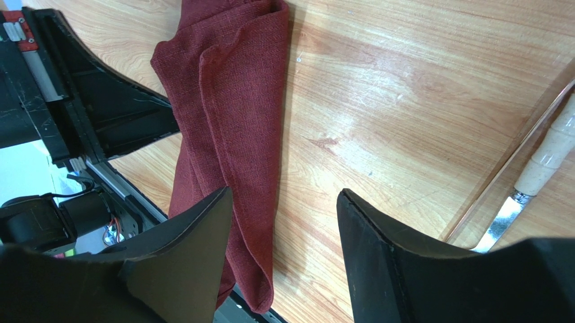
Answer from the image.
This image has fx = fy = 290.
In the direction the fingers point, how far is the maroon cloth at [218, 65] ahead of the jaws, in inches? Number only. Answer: 3.9
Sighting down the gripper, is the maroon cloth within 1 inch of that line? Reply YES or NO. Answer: NO
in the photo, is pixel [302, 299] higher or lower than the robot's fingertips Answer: lower
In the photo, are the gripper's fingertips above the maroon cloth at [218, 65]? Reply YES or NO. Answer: NO
